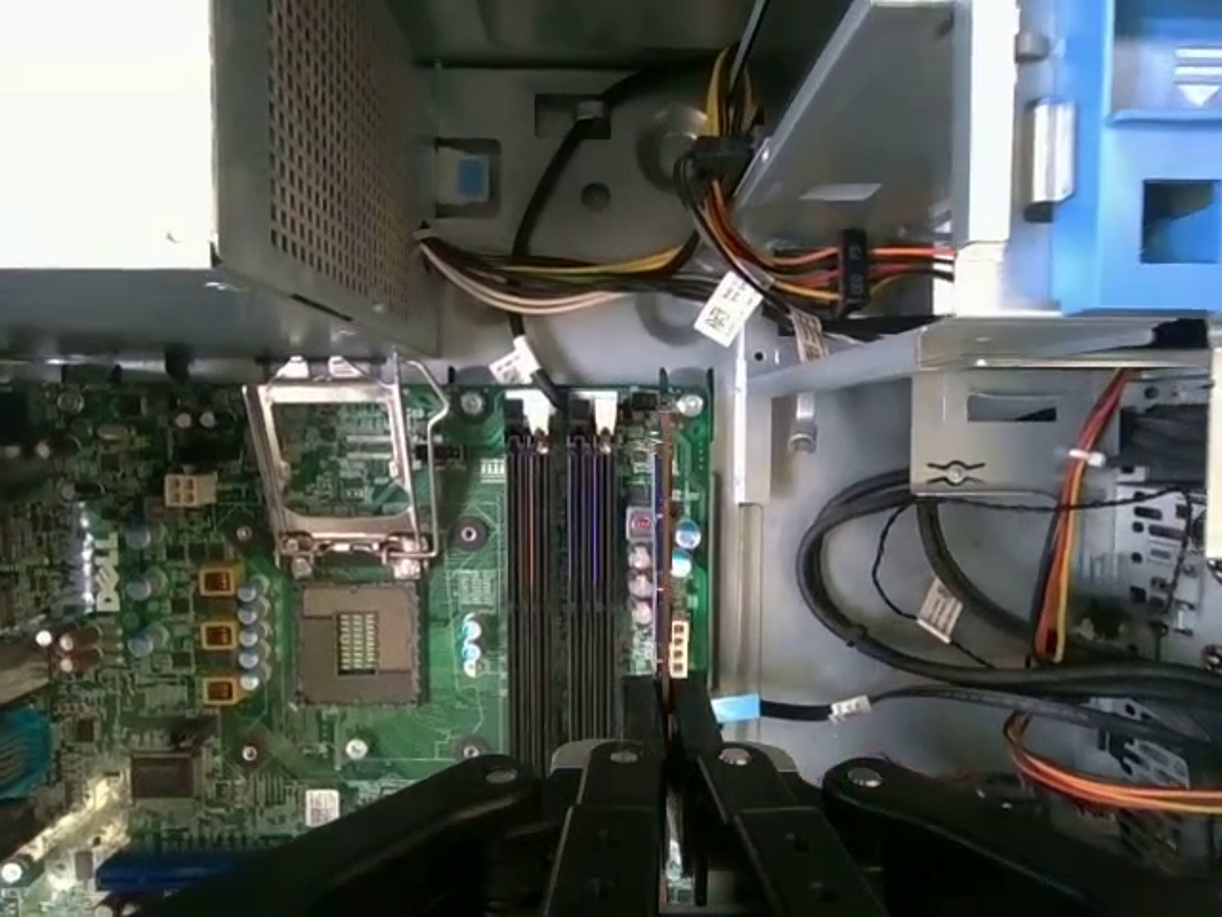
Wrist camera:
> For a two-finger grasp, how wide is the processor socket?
4.0 cm
